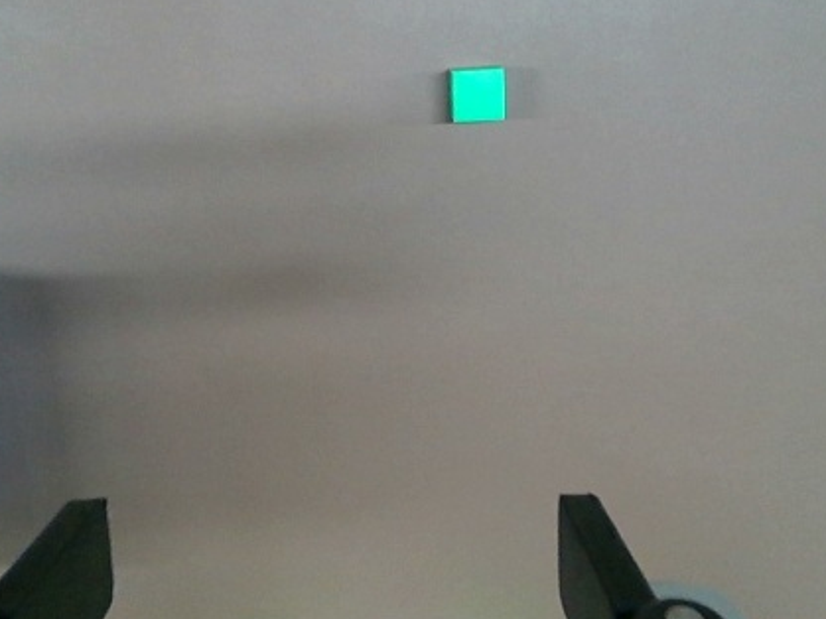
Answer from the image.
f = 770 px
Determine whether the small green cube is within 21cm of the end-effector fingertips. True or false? False
